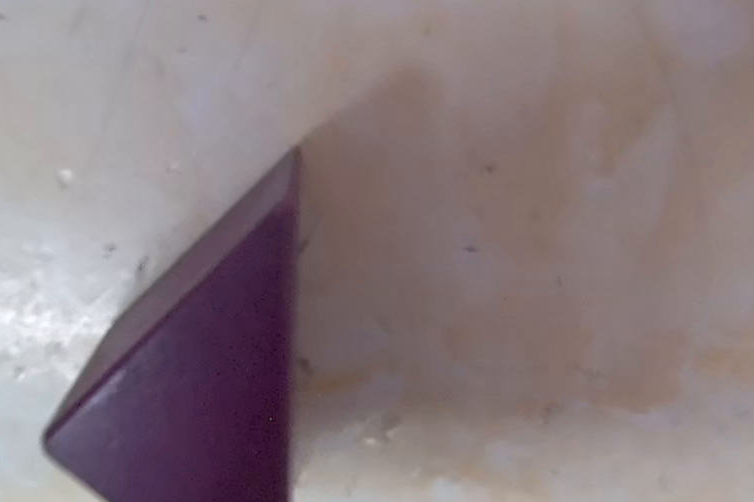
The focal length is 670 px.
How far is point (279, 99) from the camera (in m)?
0.103
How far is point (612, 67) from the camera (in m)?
0.108
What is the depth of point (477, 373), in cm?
11.8
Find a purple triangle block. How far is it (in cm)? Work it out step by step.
Pixel: (172, 417)
Opposite edges: (73, 386), (289, 392)
Apparent size = √((289 − 73)² + (392 − 386)²) = 216 px
Real size ≈ 2.6 cm
Depth = focal length × real size ÷ apparent size = 670 × 2.6 ÷ 216 = 8.1 cm
